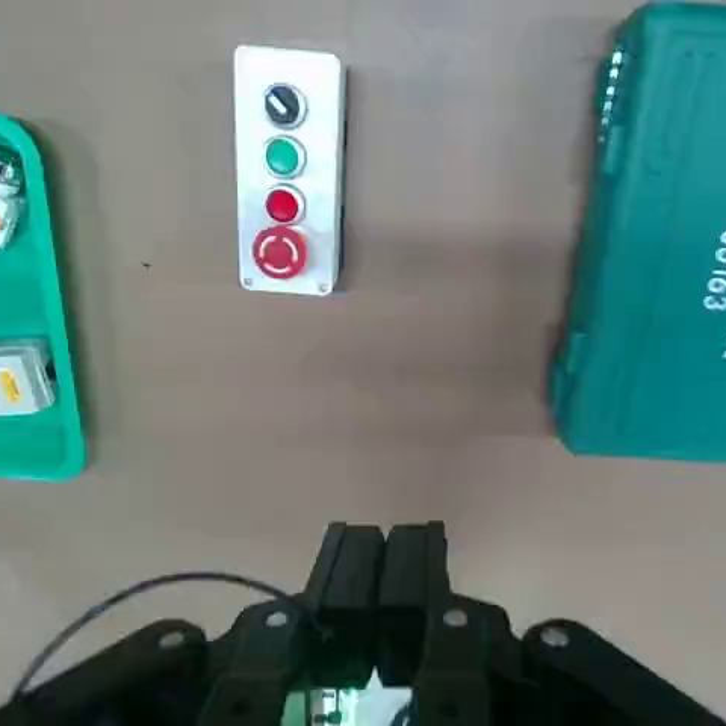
Edge to edge, the red emergency stop button at pixel (x=279, y=248) spans 38 mm.
